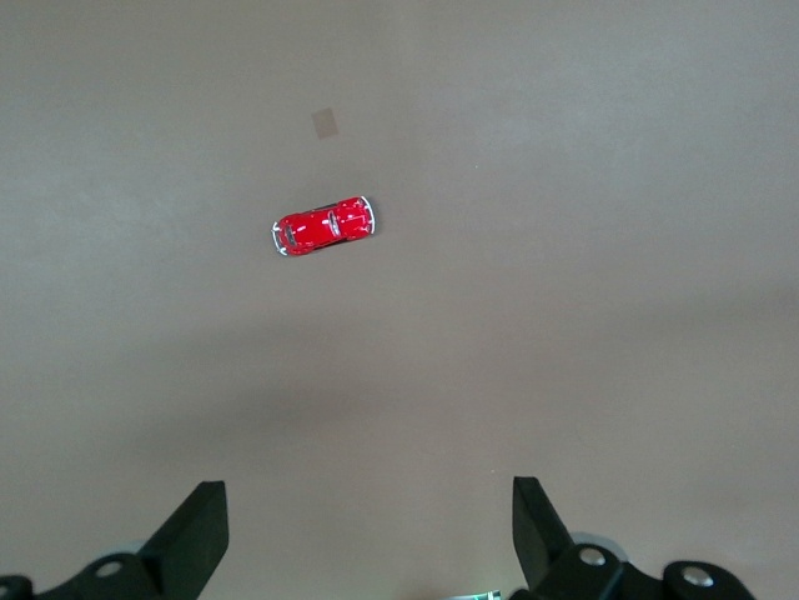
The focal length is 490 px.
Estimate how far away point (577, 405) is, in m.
0.607
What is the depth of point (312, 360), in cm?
59.8
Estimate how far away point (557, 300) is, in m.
0.581
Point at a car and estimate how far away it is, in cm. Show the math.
Position in the image: (325, 228)
Edges: (273, 241), (373, 213)
Size in pixels = √((373 − 273)² + (241 − 213)²) = 104 px
Real size ≈ 12.1 cm
Distance from the camera = focal length × real size ÷ size in pixels = 490 × 12.1 ÷ 104 = 57.0 cm
